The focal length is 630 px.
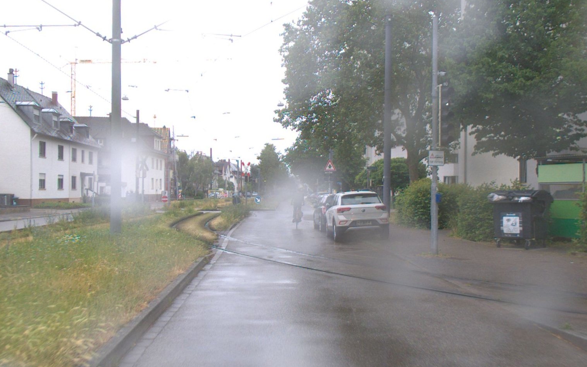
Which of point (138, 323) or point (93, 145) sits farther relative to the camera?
point (93, 145)

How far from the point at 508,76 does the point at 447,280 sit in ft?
33.1

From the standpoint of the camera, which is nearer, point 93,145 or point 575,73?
point 575,73

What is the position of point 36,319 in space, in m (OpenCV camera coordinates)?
(-2.39, 1.21, 5.80)

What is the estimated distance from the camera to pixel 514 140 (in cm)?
2116

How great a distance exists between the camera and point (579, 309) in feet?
27.0

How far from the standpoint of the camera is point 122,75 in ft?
55.0

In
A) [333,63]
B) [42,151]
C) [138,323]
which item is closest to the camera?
[138,323]

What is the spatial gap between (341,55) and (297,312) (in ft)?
116

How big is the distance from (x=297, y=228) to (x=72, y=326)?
2226 centimetres

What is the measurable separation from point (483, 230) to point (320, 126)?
25.9 meters

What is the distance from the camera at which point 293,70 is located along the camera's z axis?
140 feet

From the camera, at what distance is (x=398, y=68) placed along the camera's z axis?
122 feet

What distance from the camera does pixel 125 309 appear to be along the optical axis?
6.92 meters

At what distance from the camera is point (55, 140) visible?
196ft

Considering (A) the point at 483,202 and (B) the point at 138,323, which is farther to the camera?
(A) the point at 483,202

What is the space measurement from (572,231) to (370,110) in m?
22.1

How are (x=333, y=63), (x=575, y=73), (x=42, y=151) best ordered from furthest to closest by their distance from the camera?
1. (x=42, y=151)
2. (x=333, y=63)
3. (x=575, y=73)

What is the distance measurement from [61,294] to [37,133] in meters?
51.8

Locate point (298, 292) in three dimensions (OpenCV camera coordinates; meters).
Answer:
(0.08, 1.58, 9.53)

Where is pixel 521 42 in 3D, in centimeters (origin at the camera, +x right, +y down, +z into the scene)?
(718, -422, 1989)

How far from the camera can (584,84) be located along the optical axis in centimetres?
1855

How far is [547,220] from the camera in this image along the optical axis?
16022mm
